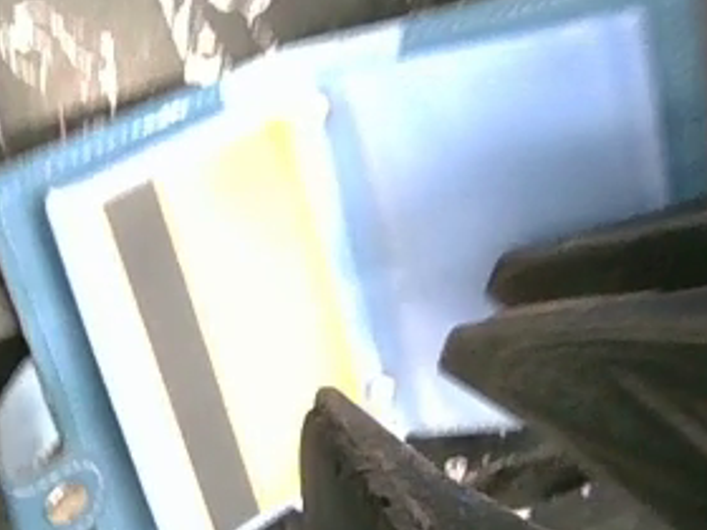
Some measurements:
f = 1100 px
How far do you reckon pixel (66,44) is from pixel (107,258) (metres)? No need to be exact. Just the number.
0.05
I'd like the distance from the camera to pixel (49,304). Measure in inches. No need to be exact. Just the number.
9
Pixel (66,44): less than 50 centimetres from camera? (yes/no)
Yes.
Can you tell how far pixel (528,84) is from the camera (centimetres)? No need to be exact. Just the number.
23
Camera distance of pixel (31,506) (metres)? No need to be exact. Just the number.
0.24
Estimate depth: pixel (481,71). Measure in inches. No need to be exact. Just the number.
9
